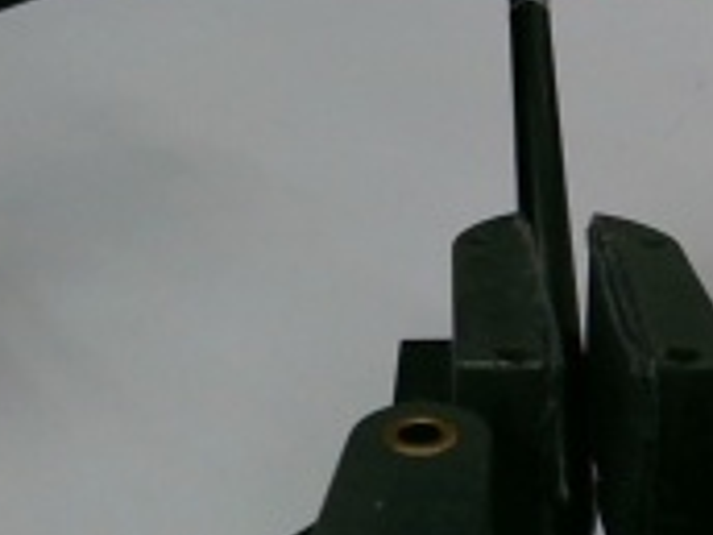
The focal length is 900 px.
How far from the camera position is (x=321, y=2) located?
48.0 centimetres

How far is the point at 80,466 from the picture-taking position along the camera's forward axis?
25.6cm

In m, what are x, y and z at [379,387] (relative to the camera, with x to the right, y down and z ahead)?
(0.007, 0.034, 0.258)

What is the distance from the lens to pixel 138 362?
28.4cm

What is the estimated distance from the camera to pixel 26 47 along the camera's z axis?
1.592 feet

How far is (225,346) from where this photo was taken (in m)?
0.283

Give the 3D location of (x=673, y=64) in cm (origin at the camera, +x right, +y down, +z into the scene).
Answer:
(13.8, -8.8, 37.5)

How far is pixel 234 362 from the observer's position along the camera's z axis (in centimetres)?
27.7

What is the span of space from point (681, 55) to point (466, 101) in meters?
0.099

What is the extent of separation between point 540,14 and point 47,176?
29.7 centimetres

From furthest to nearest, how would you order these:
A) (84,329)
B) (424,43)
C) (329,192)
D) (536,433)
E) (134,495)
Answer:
(424,43), (329,192), (84,329), (134,495), (536,433)

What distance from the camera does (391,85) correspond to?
0.398m

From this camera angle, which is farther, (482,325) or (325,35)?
(325,35)

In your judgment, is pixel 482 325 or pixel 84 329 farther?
pixel 84 329

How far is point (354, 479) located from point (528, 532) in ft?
0.063

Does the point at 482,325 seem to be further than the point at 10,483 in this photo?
No

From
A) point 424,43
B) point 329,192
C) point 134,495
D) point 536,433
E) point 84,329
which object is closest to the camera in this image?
point 536,433

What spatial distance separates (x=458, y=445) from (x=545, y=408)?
10mm

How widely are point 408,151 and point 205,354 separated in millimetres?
120

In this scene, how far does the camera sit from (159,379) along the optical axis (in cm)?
27.7

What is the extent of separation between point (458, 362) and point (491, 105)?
0.307 meters

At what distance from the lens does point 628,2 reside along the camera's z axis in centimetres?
42.7

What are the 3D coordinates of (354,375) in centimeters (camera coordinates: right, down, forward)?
(0.0, 3.1, 26.4)
